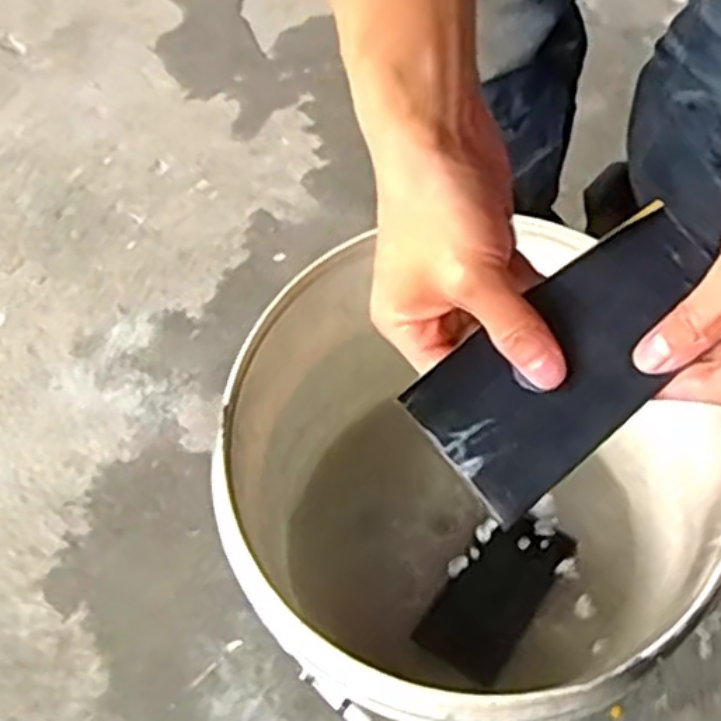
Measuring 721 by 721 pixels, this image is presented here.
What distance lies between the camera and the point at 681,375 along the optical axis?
0.358 meters

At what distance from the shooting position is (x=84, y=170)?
3.562 ft

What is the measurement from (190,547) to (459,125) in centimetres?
60.5

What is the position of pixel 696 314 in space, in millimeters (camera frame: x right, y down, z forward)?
(130, -17, 342)

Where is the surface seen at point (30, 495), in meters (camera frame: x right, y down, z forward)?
(-0.328, 0.136, 0.895)

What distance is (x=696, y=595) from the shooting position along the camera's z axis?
473 mm

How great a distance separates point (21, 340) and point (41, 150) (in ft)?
0.833

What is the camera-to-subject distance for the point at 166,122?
3.663 feet

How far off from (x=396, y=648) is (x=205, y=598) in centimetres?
24.5

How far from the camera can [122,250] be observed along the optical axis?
3.382ft

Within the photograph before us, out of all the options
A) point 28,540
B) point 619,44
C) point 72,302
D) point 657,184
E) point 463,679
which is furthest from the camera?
point 619,44

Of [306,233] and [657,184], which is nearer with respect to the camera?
[657,184]

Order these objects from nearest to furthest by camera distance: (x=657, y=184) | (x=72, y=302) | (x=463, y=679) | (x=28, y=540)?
(x=463, y=679)
(x=657, y=184)
(x=28, y=540)
(x=72, y=302)

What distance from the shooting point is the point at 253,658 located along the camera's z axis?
31.72 inches

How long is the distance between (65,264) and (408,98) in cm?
75.7

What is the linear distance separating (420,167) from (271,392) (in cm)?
27.8

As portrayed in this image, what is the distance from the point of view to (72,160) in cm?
109.2

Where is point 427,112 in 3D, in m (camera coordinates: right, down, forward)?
(0.026, -0.096, 0.356)

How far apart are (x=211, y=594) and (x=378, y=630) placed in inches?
9.26

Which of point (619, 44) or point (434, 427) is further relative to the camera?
point (619, 44)

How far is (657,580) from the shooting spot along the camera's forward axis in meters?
0.608

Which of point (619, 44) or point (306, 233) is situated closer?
point (306, 233)

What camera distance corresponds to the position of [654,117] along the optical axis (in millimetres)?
760
